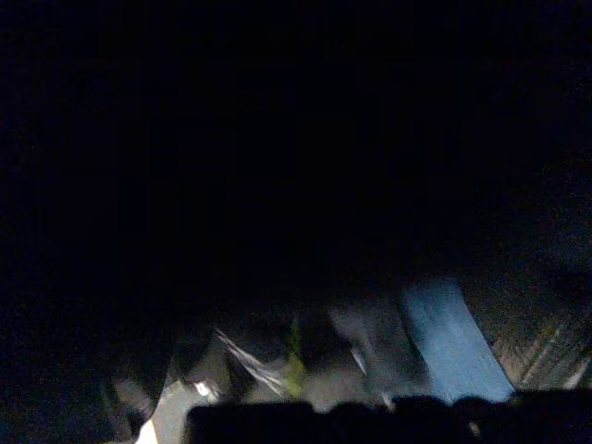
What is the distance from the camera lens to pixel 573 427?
0.06 meters

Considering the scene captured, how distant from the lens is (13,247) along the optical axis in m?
0.09

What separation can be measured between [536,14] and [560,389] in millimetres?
96

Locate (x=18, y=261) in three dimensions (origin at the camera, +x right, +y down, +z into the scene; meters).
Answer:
(-0.068, 0.011, 0.091)

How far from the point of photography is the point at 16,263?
9.0 centimetres

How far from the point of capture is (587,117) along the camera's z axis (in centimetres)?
10.8

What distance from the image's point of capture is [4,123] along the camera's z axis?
4.45 inches

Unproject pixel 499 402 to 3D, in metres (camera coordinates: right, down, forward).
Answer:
(0.035, 0.032, 0.063)

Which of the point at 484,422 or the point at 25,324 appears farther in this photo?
the point at 25,324

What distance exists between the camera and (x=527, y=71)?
0.10 metres

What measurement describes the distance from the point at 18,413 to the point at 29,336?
0.061 feet

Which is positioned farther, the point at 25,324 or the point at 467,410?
the point at 25,324

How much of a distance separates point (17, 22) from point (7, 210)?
0.05 metres

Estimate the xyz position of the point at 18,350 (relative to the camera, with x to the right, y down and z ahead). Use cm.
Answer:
(-6.8, 3.2, 9.1)

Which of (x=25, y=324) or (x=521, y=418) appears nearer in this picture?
(x=521, y=418)

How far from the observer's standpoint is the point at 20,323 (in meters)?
0.09

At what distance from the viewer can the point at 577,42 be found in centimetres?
10.6

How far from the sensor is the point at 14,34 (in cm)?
11.0

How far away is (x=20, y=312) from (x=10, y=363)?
0.01 meters
